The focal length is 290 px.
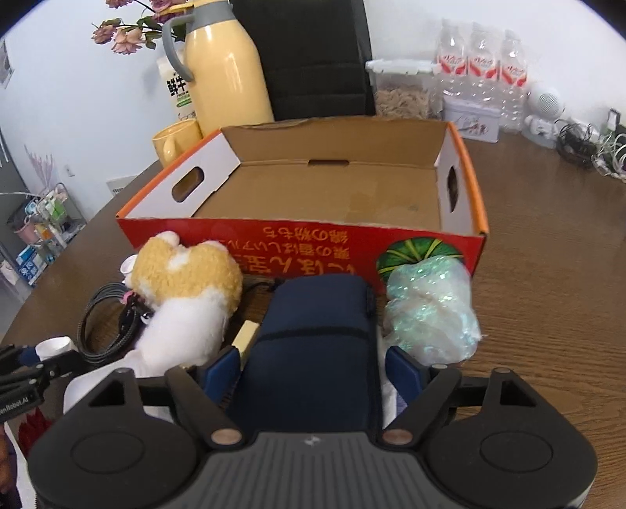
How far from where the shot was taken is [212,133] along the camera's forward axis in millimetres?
367

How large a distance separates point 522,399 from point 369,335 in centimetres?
9.3

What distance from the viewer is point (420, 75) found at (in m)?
0.361

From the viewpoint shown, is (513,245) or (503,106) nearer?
(513,245)

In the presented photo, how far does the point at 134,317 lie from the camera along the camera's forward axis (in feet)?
0.760

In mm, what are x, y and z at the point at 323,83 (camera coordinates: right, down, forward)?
(19, -371, 452)

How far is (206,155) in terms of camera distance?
1.178ft

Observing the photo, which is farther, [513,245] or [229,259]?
[513,245]

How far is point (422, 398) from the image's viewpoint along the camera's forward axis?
0.072 m

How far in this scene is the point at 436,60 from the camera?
1.303 ft

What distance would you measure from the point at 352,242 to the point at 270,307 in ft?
0.222

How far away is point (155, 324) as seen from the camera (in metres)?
0.177

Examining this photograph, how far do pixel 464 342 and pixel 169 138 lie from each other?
1.711 ft

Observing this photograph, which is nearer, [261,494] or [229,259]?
[261,494]

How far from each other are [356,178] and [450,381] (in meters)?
0.315

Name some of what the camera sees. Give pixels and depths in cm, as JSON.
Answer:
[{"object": "shiny crumpled plastic bag", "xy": [430, 309], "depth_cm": 14.8}, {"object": "navy pouch", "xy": [317, 325], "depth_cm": 15.8}, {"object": "open red cardboard box", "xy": [313, 235], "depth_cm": 19.0}]

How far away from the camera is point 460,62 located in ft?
1.221

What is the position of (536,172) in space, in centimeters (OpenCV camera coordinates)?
(34.1, -16.8, 32.7)
